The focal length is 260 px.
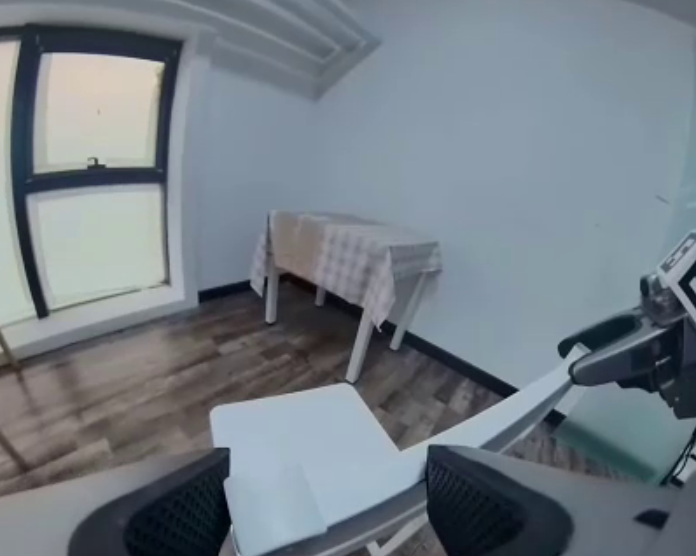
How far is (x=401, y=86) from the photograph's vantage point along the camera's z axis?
62.91 inches

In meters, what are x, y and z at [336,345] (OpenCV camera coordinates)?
(-0.072, 0.433, 1.659)

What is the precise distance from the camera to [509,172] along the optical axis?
52.61 inches

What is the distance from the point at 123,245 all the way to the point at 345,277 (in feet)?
5.037

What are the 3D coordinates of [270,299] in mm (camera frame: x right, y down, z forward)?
(-508, 136, 1678)

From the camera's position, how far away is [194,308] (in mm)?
1716

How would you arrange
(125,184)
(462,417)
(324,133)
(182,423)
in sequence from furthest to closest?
(324,133)
(125,184)
(462,417)
(182,423)

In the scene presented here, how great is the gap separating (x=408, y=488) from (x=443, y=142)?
179.4 cm

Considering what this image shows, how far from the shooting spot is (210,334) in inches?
58.13

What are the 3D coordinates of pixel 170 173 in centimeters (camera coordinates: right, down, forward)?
(-113.1, -71.3, 150.0)

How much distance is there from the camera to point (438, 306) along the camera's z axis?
168.6 centimetres

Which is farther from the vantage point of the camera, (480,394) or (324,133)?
(324,133)

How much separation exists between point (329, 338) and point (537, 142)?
169.6 cm

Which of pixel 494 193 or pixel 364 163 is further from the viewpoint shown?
pixel 364 163

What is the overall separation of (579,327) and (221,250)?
2.338m

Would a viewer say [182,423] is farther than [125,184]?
No

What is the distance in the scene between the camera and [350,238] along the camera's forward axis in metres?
1.176

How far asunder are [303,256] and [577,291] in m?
1.491

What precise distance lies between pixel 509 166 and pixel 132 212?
2310mm

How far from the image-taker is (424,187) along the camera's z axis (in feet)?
5.367

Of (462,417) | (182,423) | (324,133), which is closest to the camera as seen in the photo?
(182,423)

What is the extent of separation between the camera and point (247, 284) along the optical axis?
6.898 feet

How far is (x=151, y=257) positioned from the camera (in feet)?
5.451
